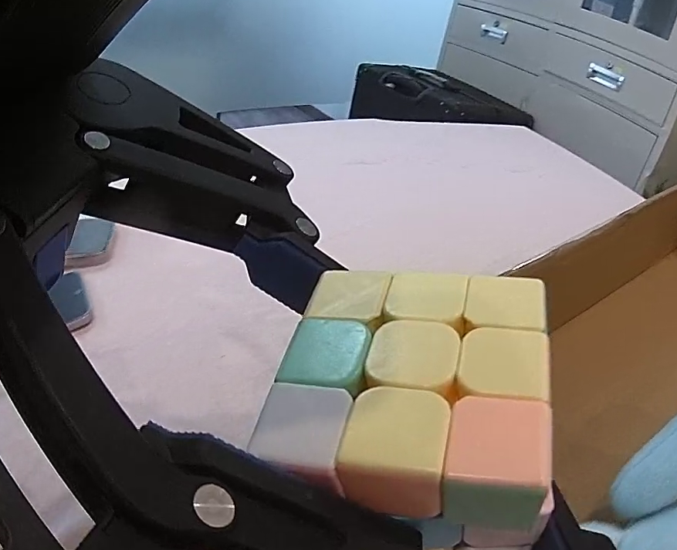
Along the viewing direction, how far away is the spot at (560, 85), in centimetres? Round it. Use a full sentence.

Measured from the camera, the spot at (560, 85) is 109 cm away.

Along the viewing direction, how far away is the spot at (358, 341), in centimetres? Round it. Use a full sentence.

Measured from the camera, the spot at (358, 341) is 10 cm away.

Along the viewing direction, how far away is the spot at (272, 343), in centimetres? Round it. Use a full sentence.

Measured from the camera, the spot at (272, 343) is 33 cm away.

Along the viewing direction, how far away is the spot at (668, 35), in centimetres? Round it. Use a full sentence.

Measured from the camera, the spot at (668, 35) is 80 cm away.

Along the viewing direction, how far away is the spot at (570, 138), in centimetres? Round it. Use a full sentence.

Measured from the camera, the spot at (570, 138) is 110 cm away.

